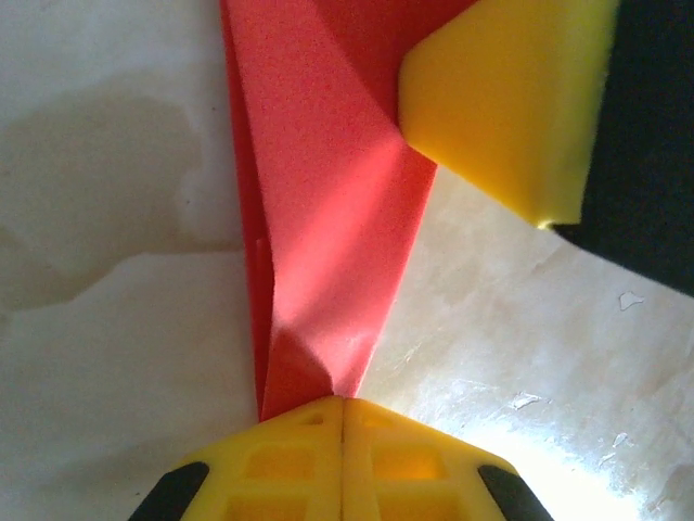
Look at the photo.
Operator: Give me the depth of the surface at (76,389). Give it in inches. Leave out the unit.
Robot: 2.6
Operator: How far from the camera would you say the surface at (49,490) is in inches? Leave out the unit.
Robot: 2.8
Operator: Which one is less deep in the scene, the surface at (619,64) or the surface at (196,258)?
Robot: surface at (619,64)
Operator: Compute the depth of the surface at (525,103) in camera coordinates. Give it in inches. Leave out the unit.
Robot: 2.1
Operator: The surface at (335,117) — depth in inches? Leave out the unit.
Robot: 2.8
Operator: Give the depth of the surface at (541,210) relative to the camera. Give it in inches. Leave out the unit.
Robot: 2.1
